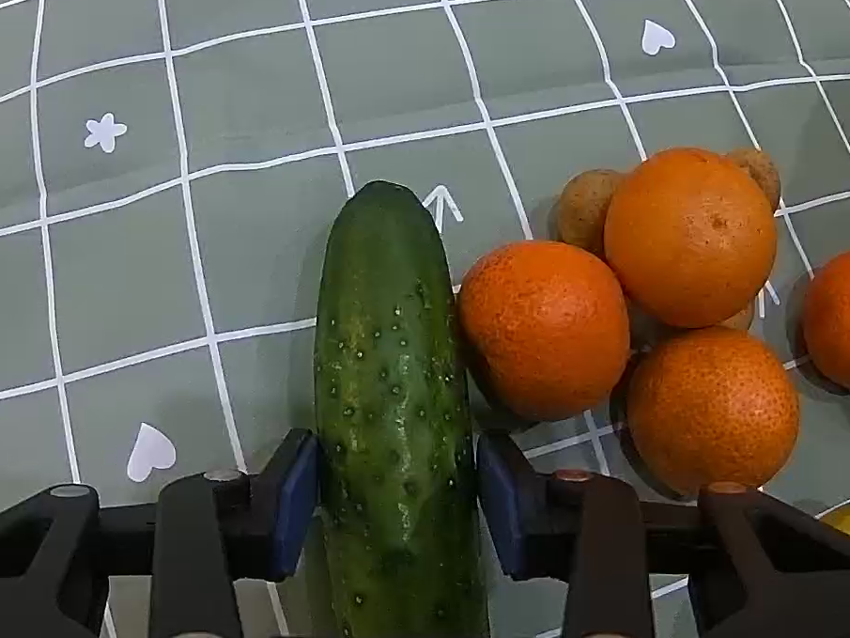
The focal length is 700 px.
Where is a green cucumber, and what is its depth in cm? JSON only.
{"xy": [392, 405], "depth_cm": 14.1}
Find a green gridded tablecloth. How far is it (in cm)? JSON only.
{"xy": [25, 122], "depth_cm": 20.2}
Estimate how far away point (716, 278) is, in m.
0.15
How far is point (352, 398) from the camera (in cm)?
14.4
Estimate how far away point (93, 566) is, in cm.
8.4
